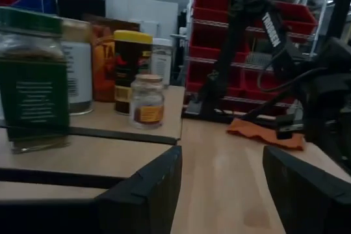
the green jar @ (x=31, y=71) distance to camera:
0.160 metres.
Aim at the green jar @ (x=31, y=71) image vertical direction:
Up.
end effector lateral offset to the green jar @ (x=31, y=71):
Left 0.143 metres.
